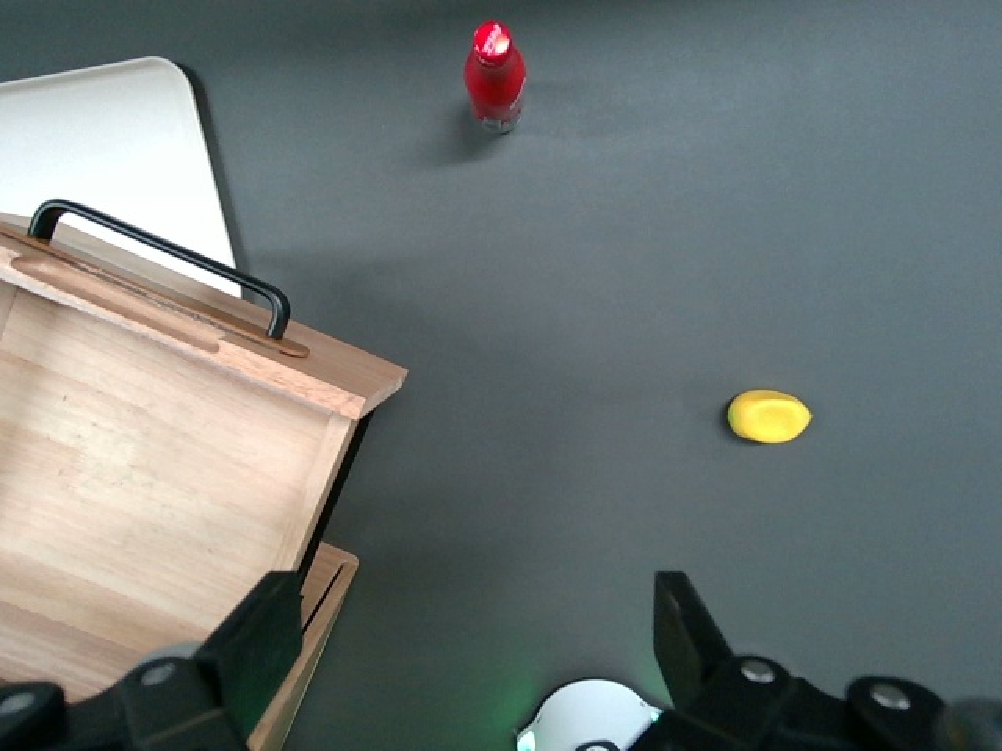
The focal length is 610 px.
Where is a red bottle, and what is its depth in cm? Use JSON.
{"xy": [495, 66], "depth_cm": 45.1}
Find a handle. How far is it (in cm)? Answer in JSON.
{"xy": [50, 212], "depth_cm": 37.6}
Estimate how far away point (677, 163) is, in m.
0.625
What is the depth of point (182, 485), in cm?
46.7
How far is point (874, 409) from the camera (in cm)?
67.5
